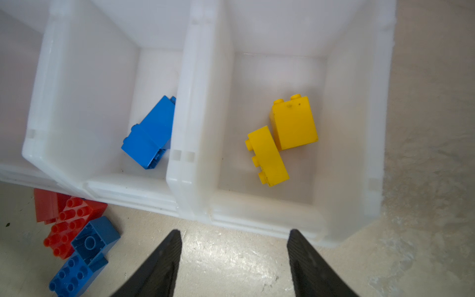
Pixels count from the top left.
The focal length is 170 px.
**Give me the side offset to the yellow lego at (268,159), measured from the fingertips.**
3.1cm to the right.

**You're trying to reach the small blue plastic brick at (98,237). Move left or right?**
Left.

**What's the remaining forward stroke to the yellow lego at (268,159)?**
6.6cm.

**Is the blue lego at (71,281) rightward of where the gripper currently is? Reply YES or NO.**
NO.

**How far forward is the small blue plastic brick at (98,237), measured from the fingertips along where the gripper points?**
6.2cm.

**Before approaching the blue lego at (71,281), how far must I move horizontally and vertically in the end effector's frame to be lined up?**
17.8cm to the left, then 11.9cm down.

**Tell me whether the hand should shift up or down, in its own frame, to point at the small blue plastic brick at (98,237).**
Down.

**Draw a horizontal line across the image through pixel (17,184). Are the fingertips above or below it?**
Below.

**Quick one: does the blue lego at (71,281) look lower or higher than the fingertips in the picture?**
Lower.

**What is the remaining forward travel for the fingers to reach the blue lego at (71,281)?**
4.1cm.

